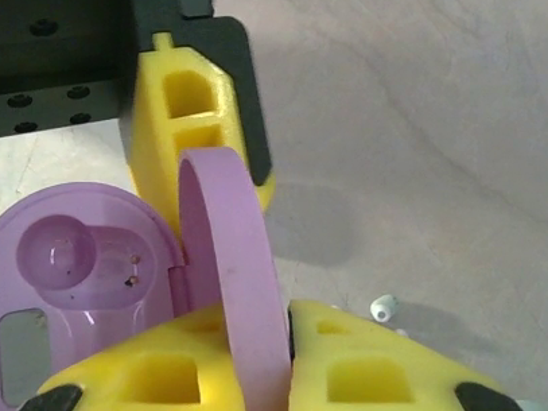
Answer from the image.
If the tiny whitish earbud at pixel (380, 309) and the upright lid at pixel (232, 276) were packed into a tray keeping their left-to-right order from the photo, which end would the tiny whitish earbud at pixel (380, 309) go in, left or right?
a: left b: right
b

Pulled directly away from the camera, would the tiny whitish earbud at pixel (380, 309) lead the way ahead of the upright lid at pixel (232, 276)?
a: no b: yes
b

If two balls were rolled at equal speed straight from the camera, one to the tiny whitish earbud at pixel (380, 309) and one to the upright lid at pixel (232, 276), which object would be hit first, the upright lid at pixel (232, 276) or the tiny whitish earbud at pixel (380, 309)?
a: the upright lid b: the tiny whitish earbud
a

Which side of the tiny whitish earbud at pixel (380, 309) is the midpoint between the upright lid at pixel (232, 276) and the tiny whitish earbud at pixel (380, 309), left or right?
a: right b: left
b

